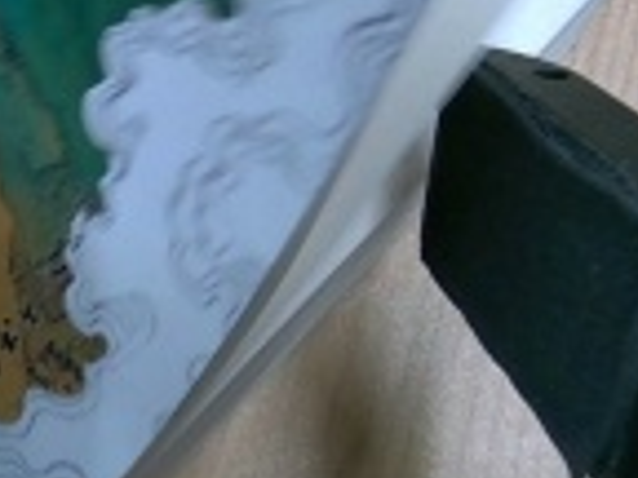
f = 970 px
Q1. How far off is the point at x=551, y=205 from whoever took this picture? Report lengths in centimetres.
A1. It's 8.4 cm away.

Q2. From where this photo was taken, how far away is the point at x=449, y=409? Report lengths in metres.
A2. Its depth is about 0.129 m.

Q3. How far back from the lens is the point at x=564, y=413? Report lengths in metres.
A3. Approximately 0.087 m.

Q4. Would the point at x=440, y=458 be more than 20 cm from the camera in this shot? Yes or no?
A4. No.

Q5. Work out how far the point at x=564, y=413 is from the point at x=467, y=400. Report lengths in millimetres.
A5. That's roughly 42 mm.

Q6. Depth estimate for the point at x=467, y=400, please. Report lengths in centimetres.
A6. It's roughly 12.9 cm from the lens.

